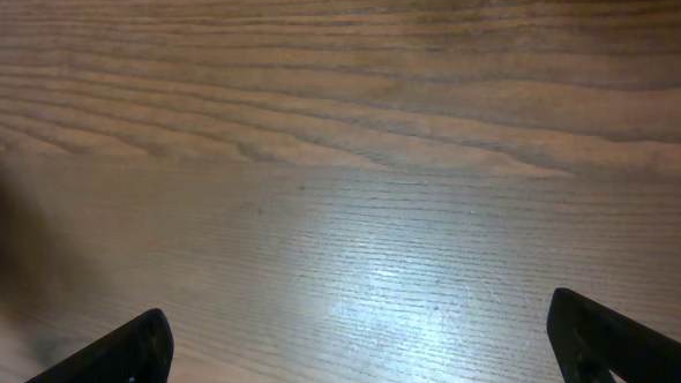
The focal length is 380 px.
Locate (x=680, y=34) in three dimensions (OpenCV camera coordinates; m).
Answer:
(0.164, -0.076, 0.177)

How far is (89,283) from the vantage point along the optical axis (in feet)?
1.142

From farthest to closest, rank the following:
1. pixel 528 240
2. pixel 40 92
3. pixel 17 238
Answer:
1. pixel 17 238
2. pixel 40 92
3. pixel 528 240

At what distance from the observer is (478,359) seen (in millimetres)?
246

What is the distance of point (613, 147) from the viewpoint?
0.642ft

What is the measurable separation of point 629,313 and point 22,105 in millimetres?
476

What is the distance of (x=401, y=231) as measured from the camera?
0.243m

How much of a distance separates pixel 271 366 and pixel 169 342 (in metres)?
0.230

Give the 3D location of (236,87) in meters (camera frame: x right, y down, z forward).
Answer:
(-0.071, -0.071, 0.257)

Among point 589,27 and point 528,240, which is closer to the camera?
point 589,27

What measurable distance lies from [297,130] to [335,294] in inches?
4.67

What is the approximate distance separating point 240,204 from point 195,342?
0.455 ft

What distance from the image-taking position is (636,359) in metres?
0.064

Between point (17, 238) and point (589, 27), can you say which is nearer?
point (589, 27)

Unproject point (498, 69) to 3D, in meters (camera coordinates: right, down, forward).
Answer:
(0.087, -0.067, 0.205)

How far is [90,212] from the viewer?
1.073ft

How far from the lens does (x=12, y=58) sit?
315 mm

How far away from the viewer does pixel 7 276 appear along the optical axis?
38.3 cm

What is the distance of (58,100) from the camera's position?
310 millimetres

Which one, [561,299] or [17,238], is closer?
[561,299]

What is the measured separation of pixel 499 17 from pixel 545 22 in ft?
0.076

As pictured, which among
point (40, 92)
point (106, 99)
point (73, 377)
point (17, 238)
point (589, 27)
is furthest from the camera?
point (17, 238)
